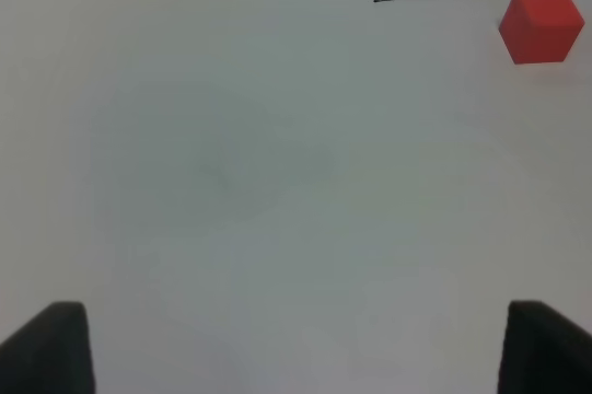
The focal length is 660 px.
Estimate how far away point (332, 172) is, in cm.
43.5
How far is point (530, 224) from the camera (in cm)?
41.6
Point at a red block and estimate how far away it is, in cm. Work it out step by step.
Location: (543, 23)
Endpoints: (500, 27), (583, 24)
Size in the image = √((583 − 500)² + (27 − 24)²) = 83 px
Actual size ≈ 5.9 cm
Depth = focal length × actual size ÷ size in the image = 660 × 5.9 ÷ 83 = 46.9 cm
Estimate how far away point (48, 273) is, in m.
0.386
